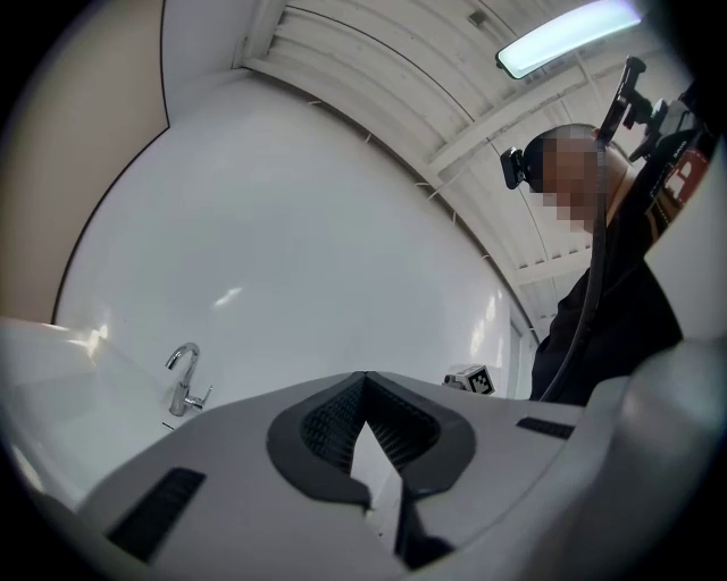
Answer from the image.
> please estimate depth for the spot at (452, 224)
1.579 m
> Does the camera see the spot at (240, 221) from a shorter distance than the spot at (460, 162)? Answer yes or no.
yes
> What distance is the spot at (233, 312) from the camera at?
0.530 m
